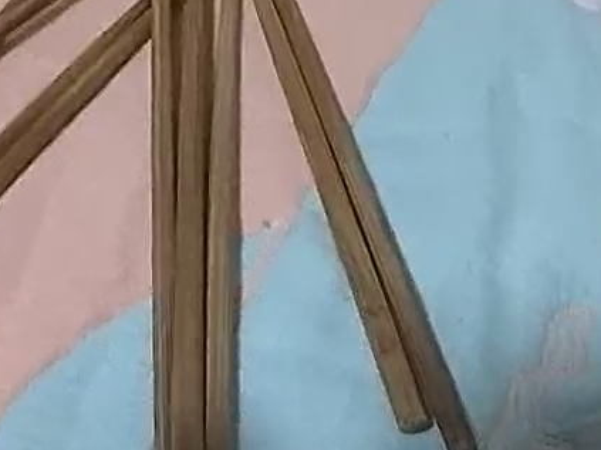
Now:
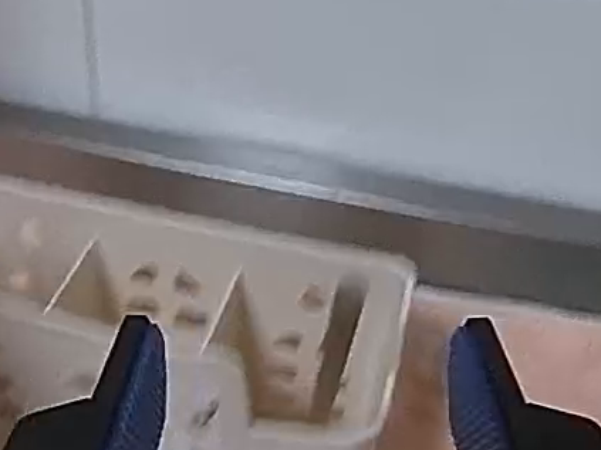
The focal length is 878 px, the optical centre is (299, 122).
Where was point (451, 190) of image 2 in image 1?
out of view
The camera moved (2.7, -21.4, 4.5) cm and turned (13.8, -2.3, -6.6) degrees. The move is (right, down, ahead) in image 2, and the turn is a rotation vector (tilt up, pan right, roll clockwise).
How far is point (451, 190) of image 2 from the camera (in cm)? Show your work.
Same point in image 1: out of view, so can't triangulate
Estimated depth: about 40.8 cm
